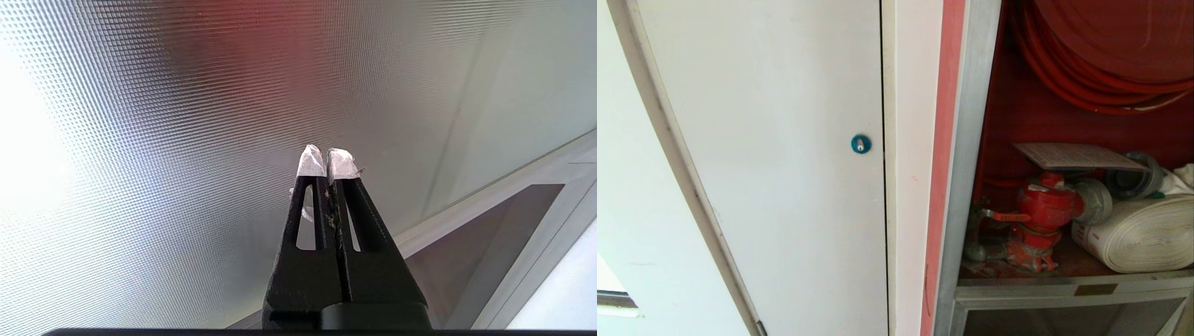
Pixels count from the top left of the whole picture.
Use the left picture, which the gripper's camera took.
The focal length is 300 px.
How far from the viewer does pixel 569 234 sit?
1.487 ft

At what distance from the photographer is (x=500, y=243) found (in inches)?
18.87

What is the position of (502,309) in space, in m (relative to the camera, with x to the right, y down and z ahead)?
(0.409, 0.284, 0.594)

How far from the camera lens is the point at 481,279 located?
0.543 metres

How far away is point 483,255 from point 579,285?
0.458ft

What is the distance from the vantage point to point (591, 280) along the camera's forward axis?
44.3 centimetres

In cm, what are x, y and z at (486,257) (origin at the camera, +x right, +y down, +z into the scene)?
(31.8, 15.2, 50.4)

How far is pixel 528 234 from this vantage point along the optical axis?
463 mm

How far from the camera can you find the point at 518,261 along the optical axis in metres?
0.504

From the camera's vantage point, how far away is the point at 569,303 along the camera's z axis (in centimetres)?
48.2

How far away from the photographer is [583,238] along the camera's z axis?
45.1 cm

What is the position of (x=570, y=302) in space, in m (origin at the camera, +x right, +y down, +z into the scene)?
(0.442, 0.219, 0.480)

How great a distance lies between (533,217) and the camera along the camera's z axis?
445 millimetres
